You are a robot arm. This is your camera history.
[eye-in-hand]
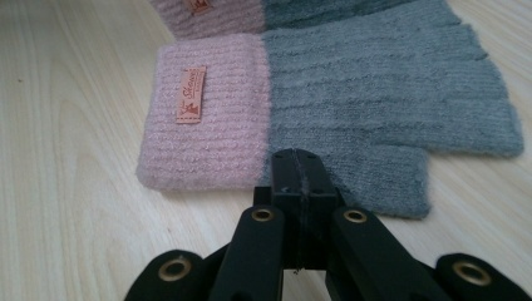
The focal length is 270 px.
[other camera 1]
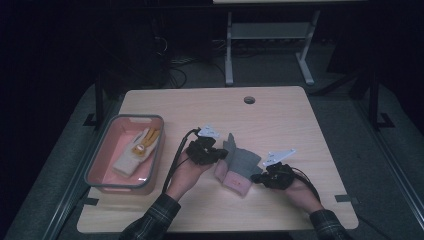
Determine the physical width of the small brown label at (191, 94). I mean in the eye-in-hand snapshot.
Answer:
1.1 cm
